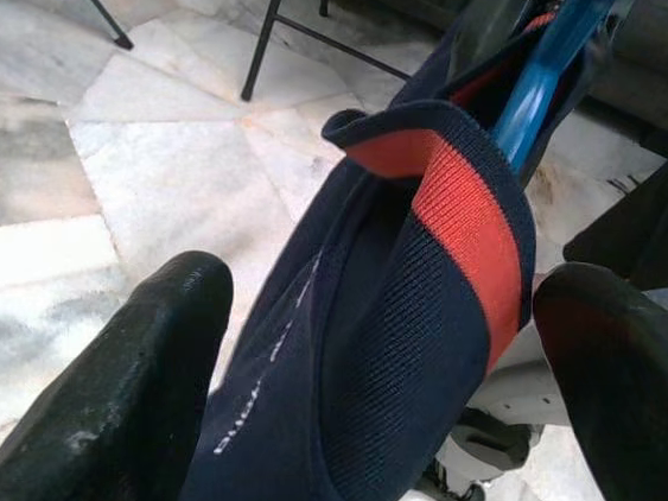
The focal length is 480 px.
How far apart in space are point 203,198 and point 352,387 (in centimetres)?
88.3

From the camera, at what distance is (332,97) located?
3.740 ft

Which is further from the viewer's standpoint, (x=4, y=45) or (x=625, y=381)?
(x=4, y=45)

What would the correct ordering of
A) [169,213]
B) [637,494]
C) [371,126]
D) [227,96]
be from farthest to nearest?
[227,96], [169,213], [371,126], [637,494]

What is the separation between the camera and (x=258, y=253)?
0.89m

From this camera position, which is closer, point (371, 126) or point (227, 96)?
point (371, 126)

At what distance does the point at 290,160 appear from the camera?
3.321ft

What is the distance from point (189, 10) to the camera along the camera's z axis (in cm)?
118.9

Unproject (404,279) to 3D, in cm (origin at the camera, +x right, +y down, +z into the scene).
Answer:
(1.2, 0.5, 7.9)

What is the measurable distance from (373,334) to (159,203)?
88.2 centimetres

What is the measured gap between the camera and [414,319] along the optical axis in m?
0.08

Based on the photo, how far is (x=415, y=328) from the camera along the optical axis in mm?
79

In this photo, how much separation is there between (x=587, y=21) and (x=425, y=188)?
43 millimetres

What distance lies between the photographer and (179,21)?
1.16 meters

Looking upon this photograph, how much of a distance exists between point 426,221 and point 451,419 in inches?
1.48

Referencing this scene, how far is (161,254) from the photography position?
84.3 cm

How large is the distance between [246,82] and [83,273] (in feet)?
1.75

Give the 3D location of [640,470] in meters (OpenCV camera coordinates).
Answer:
(0.044, 0.032, 0.066)

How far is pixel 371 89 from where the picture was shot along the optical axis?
3.886 feet

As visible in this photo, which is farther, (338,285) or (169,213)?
(169,213)

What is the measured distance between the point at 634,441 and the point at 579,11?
0.238 ft

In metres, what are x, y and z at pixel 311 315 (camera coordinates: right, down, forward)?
(-0.005, 0.015, 0.107)

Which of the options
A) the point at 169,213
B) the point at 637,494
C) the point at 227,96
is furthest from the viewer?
the point at 227,96
